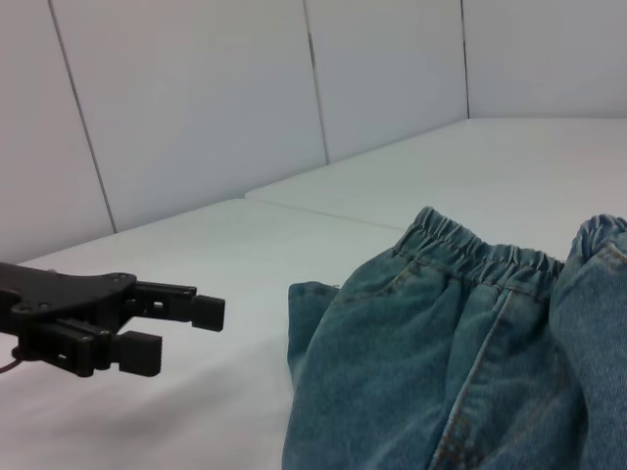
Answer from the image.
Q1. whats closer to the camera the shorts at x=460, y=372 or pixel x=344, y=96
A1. shorts at x=460, y=372

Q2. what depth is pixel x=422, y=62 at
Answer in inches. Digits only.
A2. 45.5

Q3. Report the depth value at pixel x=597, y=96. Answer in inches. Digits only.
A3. 41.5

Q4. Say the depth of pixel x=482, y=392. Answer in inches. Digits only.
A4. 11.5

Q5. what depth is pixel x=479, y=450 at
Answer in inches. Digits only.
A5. 10.8

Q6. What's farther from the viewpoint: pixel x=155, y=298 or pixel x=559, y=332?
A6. pixel x=155, y=298

